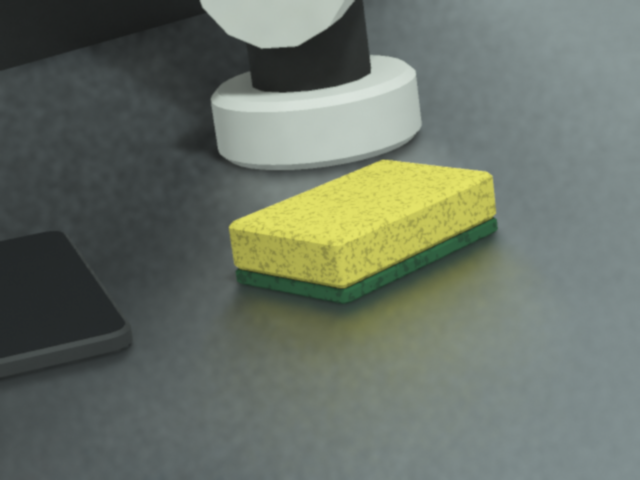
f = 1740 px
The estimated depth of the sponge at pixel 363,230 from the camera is 66.9 centimeters.
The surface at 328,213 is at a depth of 69.4 centimeters.
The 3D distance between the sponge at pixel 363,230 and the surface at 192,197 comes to 18.9 centimeters.
